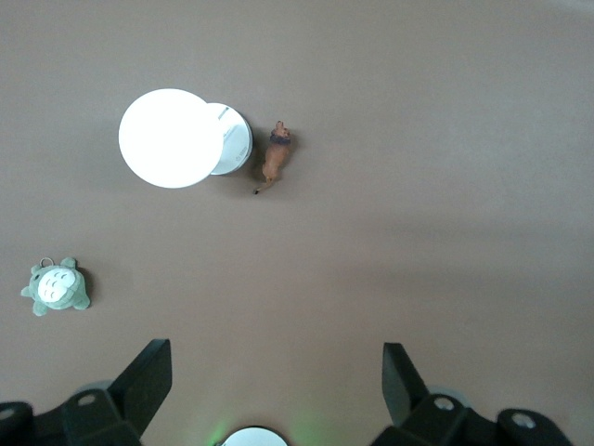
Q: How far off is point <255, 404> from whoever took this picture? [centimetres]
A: 71.8 centimetres.
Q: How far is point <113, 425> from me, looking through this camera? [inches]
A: 3.6 inches.
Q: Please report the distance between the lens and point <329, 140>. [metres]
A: 0.631 metres.
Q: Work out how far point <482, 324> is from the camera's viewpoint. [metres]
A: 0.684 metres.
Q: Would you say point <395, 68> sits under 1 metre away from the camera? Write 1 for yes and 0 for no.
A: 1
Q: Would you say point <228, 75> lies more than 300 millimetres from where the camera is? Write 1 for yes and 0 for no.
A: 1
